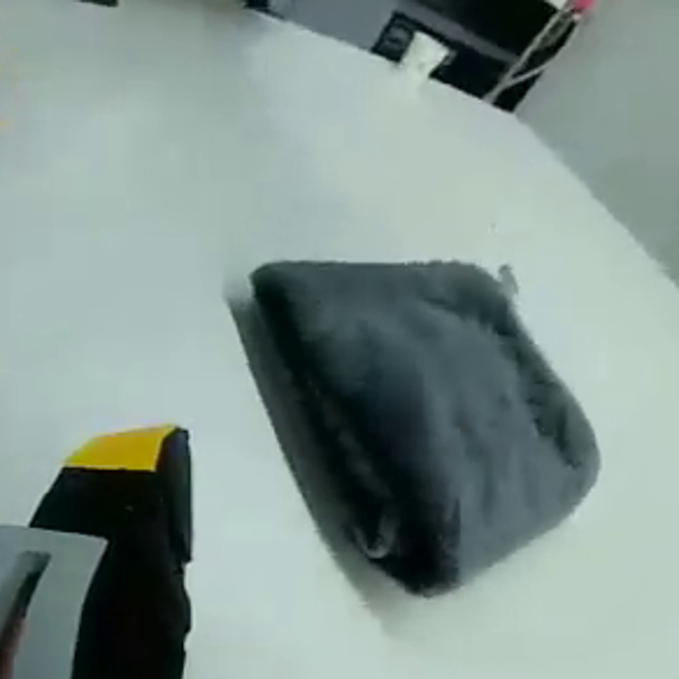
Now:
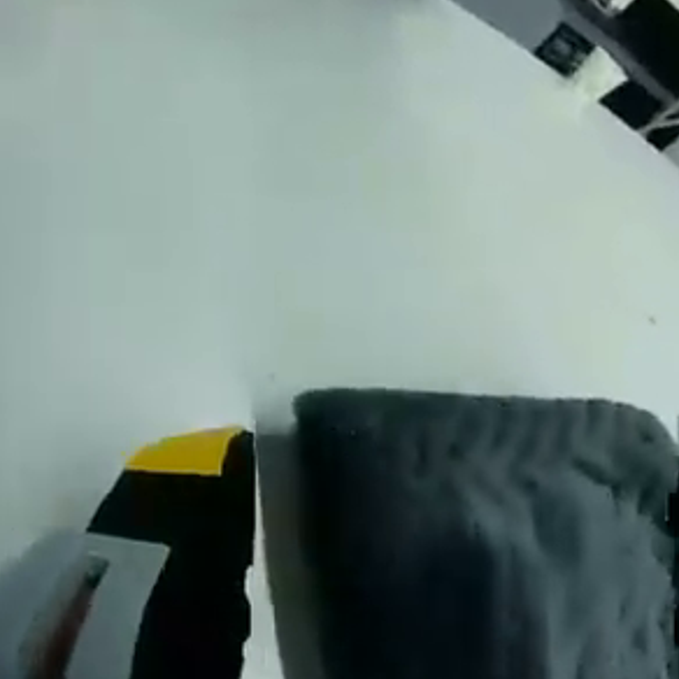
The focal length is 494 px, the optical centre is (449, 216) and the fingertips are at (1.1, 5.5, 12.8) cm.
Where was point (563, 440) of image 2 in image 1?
[417, 287]
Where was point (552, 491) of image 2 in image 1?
[419, 319]
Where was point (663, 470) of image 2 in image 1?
[486, 297]
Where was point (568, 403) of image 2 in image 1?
[415, 267]
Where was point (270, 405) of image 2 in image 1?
[234, 286]
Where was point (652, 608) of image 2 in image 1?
[508, 386]
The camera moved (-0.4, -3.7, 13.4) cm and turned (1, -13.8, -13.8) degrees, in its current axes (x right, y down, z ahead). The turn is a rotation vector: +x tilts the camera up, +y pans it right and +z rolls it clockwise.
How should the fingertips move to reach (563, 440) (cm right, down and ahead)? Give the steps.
Same point in image 1: (417, 287)
Lens distortion: too large to triangulate
Estimated depth: about 18.4 cm
Right of the camera: about 4.7 cm
Down from the camera: about 9.2 cm
From the fingertips = (right, down, depth) - fingertips = (4.7, 9.2, 18.4) - (1.1, 5.5, 12.8) = (3.6, 3.7, 5.6) cm
Between the fingers? no
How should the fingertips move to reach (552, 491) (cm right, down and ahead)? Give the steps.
Same point in image 1: (419, 319)
Lens distortion: too large to triangulate
Estimated depth: about 16.6 cm
Right of the camera: about 4.0 cm
Down from the camera: about 10.6 cm
From the fingertips = (right, down, depth) - fingertips = (4.0, 10.6, 16.6) - (1.1, 5.5, 12.8) = (2.9, 5.1, 3.8) cm
Between the fingers? no
